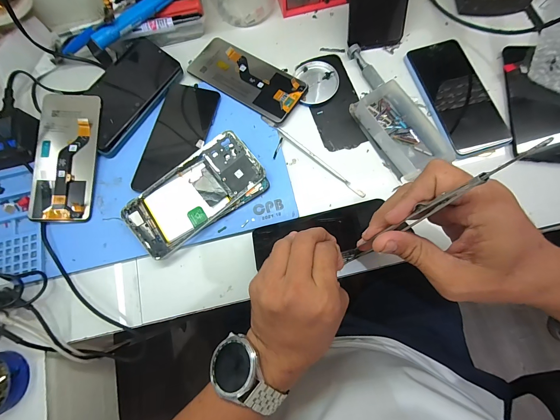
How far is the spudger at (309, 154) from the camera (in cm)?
34.4
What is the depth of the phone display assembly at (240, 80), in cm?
37.1
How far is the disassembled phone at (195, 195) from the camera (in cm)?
31.4
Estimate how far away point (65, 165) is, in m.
0.33
